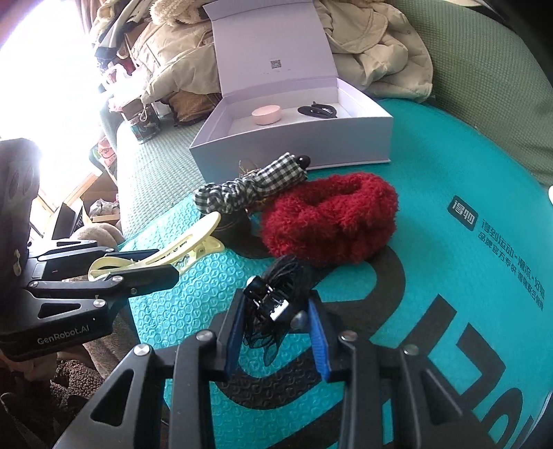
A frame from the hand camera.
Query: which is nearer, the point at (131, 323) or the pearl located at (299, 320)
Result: the pearl located at (299, 320)
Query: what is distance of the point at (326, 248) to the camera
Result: about 14.7 cm
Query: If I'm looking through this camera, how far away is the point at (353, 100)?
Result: about 26.6 cm
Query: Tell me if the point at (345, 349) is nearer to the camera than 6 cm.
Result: no
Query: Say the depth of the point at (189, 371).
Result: about 5.6 cm
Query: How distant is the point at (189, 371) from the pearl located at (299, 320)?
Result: about 6.1 cm
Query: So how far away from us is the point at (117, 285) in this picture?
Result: about 9.8 cm
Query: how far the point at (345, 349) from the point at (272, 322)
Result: about 4.1 cm
